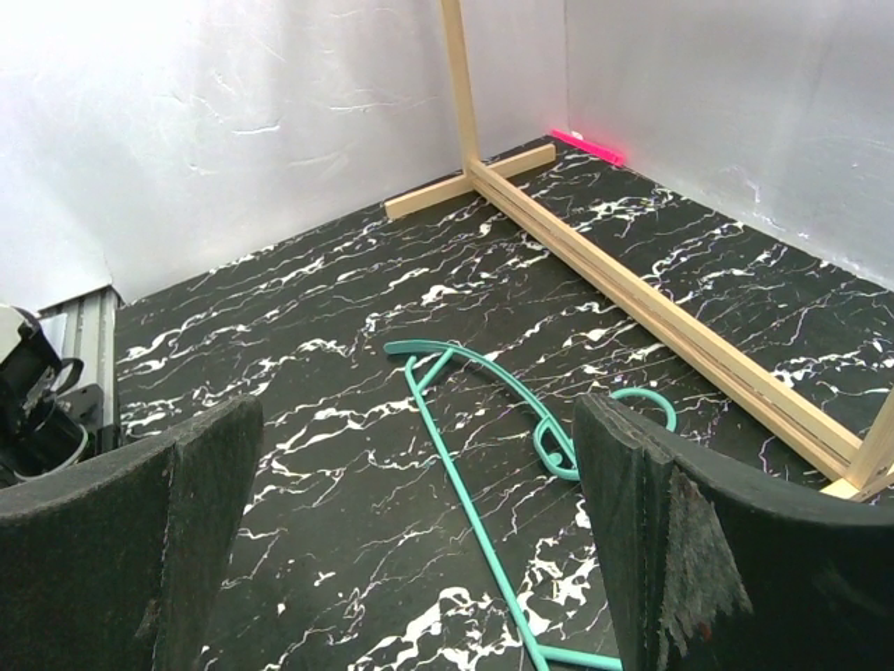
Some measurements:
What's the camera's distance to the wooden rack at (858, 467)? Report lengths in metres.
~0.350 metres
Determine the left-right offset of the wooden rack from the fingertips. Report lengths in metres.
Right by 0.274 metres
